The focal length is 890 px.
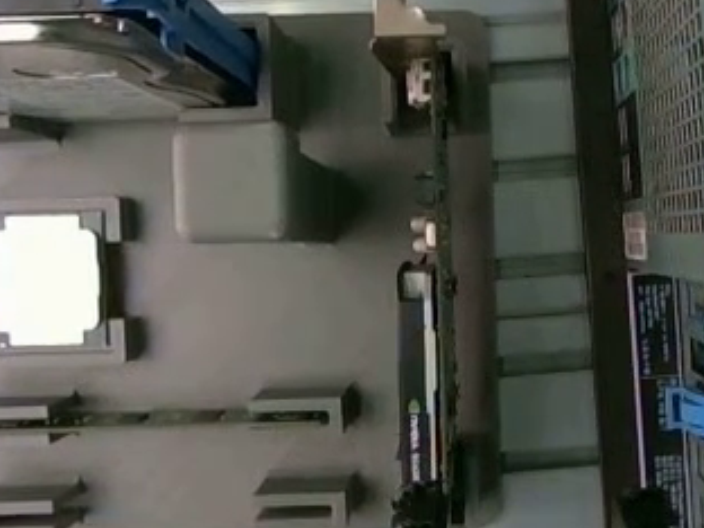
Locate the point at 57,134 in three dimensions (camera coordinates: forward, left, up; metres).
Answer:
(0.370, 0.114, 0.051)

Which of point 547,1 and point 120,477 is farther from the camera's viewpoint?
point 120,477

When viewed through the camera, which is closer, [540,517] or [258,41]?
[258,41]

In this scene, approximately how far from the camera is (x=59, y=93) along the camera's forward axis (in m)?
0.297

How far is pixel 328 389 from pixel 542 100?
0.145 meters

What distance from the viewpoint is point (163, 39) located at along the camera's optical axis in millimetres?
235

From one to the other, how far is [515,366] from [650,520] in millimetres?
227

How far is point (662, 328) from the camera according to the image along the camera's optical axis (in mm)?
333

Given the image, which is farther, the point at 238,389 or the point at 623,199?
the point at 238,389

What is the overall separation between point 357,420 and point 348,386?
0.015 m

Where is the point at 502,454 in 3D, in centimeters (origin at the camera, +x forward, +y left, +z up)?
(36.1, -6.2, -7.9)

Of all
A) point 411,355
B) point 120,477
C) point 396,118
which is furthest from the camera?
point 120,477

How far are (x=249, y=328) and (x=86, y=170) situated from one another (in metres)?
0.090

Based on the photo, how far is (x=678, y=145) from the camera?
244 mm

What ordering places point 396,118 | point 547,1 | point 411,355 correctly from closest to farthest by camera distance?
point 411,355
point 396,118
point 547,1

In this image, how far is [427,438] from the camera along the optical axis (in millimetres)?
282

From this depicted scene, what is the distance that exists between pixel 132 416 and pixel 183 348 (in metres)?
0.032

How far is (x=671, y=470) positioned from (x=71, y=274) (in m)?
0.244

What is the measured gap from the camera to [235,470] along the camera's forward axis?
0.367m

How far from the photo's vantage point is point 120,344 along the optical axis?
36.0 centimetres

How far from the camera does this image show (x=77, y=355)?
0.362 metres

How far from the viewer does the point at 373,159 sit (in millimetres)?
358

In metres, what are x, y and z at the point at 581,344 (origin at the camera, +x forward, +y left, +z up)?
(0.354, -0.093, -0.033)
